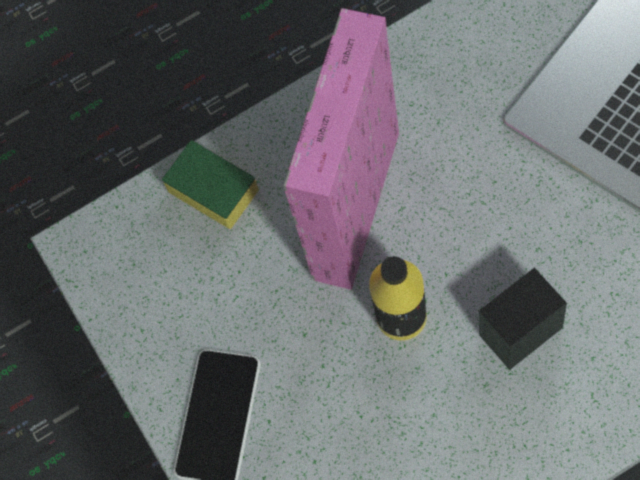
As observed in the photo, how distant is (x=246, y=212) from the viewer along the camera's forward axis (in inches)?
73.23

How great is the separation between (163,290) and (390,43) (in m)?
0.442

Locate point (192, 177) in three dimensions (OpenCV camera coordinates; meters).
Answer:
(-0.160, -0.078, 1.841)

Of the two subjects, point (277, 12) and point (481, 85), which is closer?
point (481, 85)

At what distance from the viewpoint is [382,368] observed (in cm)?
176.6

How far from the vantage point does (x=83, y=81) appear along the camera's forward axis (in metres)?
2.683

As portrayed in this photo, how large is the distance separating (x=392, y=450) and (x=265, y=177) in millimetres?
391

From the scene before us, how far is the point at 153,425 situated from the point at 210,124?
956mm

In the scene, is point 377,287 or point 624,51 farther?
point 624,51

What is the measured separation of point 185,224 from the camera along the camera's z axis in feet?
6.111

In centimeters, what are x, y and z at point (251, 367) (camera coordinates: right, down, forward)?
(-8.3, 15.4, 177.5)

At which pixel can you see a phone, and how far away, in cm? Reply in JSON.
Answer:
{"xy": [217, 416], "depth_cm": 175.7}

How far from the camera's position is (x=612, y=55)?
1.874 meters

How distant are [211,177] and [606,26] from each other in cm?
54.4

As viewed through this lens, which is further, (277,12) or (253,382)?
(277,12)

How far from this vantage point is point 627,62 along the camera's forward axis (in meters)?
1.868

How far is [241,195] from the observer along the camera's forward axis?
182.5 centimetres

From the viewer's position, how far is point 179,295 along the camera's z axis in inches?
71.97
